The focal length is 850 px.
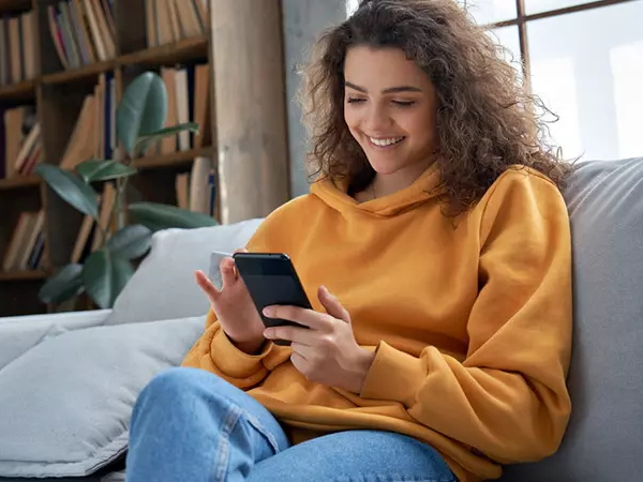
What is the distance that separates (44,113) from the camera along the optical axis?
3380 millimetres

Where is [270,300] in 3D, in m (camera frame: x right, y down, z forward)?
(-0.06, 0.07, 1.04)

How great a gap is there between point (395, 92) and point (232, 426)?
0.55m

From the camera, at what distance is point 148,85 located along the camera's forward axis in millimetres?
2821

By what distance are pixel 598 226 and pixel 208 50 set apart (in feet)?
6.47

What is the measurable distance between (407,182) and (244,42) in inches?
69.4

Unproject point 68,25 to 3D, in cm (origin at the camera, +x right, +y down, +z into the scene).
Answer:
(-99, -84, 331)

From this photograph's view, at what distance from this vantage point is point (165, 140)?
3052mm

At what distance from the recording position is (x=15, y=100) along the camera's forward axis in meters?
3.63

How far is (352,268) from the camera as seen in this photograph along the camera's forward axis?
1227 mm

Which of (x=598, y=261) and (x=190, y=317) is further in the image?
(x=190, y=317)

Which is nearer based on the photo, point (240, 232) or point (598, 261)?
point (598, 261)

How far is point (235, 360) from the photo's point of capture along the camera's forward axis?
3.99 ft

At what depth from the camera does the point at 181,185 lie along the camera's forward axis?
9.85 ft

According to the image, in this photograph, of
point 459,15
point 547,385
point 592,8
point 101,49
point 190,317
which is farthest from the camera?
point 101,49

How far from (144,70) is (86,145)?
386 millimetres

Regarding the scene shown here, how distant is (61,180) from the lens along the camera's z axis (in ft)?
9.43

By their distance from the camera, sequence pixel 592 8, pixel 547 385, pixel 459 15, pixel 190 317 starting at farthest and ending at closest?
pixel 592 8 → pixel 190 317 → pixel 459 15 → pixel 547 385

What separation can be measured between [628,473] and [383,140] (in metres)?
0.56

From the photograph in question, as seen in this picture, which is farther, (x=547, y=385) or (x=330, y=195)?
(x=330, y=195)

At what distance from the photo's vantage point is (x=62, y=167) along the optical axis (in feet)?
10.9

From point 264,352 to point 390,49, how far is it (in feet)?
1.55

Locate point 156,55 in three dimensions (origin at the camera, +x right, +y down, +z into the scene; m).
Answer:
(-0.58, -0.66, 3.01)
